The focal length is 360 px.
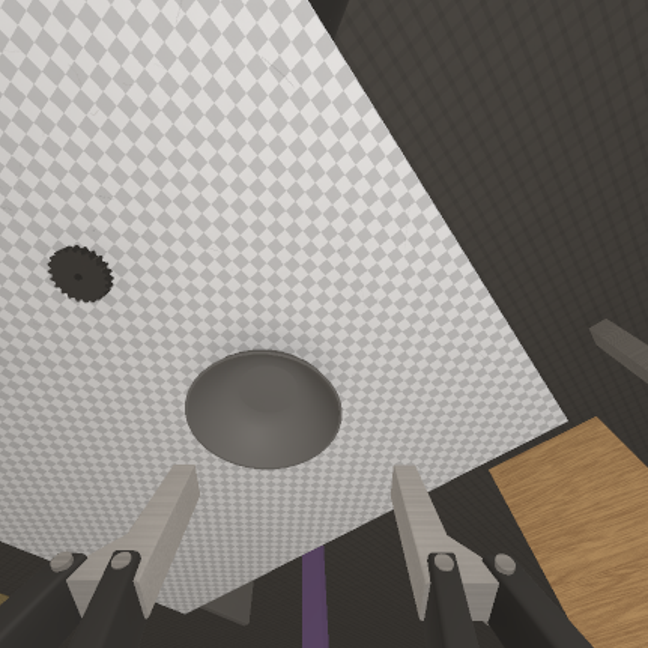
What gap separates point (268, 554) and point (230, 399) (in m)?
0.359

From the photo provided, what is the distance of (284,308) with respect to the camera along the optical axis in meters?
0.387

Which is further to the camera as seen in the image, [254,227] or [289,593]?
[289,593]

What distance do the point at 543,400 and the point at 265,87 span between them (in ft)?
1.520

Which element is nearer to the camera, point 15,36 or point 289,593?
point 15,36

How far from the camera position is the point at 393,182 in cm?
33.7

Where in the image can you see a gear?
[80,274]

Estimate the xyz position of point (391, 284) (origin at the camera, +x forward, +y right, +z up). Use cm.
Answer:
(38.1, 6.9, 3.7)

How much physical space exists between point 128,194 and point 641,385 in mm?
1968

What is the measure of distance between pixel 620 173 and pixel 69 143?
1399 mm

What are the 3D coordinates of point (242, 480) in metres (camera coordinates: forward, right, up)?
(0.508, -0.120, -0.231)

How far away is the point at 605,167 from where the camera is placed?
3.718 feet

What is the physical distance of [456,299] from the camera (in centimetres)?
39.3

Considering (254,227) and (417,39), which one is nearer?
(254,227)

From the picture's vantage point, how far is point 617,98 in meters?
1.056

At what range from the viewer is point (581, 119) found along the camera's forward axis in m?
1.073

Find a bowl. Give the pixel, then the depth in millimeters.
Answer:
(263, 409), 443 millimeters

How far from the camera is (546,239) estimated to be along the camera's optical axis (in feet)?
4.013

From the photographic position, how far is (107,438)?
1.501 ft
